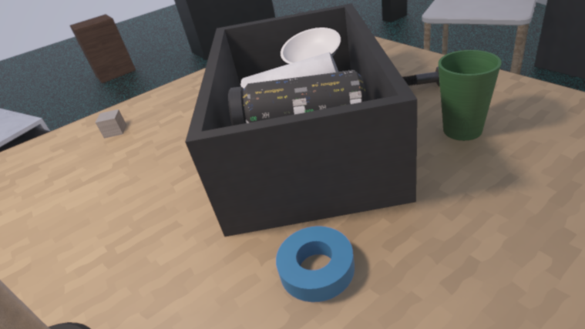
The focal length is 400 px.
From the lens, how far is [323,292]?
12.75 inches

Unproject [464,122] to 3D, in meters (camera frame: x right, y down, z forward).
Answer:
(0.198, -0.049, 0.445)

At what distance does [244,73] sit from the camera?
610 millimetres

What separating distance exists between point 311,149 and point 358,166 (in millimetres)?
50

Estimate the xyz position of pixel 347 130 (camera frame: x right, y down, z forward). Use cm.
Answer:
(4.9, -3.0, 34.2)

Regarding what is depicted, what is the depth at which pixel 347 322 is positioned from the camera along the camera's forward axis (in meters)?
0.312

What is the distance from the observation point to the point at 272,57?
59.7 cm

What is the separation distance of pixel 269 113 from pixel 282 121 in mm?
57

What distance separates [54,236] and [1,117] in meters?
1.420

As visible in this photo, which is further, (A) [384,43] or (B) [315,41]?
(A) [384,43]

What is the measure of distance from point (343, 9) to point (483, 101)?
246 mm

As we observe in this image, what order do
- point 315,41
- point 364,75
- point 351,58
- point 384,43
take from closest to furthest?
point 364,75, point 315,41, point 351,58, point 384,43

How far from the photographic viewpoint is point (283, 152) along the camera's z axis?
35.2 centimetres

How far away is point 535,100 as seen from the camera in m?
0.503

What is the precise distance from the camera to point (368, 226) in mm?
386

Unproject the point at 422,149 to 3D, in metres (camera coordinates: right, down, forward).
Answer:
(0.156, -0.018, 0.466)

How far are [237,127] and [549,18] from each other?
2.198 m

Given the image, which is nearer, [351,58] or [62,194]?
[62,194]

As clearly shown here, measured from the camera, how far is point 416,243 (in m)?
0.359

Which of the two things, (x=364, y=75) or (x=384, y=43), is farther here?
(x=384, y=43)

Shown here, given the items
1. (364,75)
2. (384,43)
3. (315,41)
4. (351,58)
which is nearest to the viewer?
(364,75)

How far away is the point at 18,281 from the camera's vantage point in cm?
41.5

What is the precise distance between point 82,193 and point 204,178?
9.71 inches
